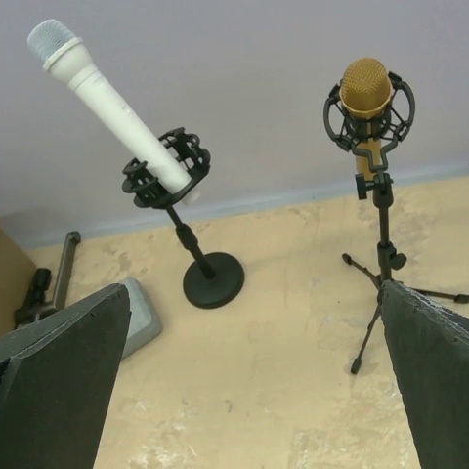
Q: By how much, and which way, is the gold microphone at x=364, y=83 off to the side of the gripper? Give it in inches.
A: The off-center distance of the gold microphone at x=364, y=83 from the gripper centerline is 4.0 inches to the right.
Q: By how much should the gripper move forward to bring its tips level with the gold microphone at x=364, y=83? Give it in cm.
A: The fingertips would come level with the gold microphone at x=364, y=83 after a forward move of 28.9 centimeters.
